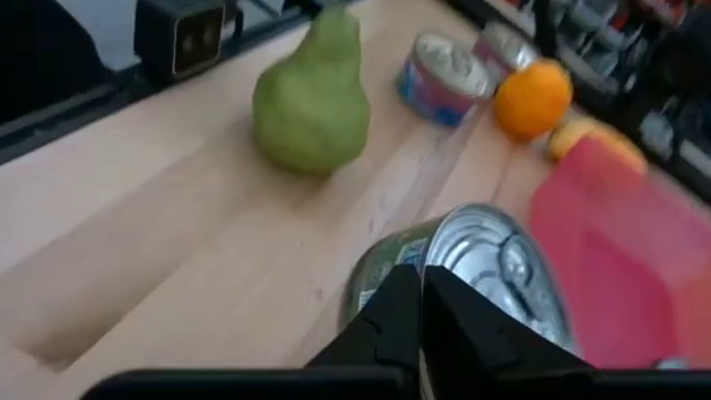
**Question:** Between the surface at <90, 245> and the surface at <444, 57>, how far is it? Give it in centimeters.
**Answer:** Roughly 32 cm in a straight line.

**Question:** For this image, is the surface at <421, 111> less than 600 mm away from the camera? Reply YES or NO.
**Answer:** YES

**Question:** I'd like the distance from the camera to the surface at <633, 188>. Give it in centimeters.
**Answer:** I'd say 38 cm.

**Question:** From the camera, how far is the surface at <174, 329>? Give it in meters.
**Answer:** Roughly 0.19 m from the viewpoint.

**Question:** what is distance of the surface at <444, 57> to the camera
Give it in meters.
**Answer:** Roughly 0.39 m.

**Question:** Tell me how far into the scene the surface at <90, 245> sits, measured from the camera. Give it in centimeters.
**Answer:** 20 cm from the camera.

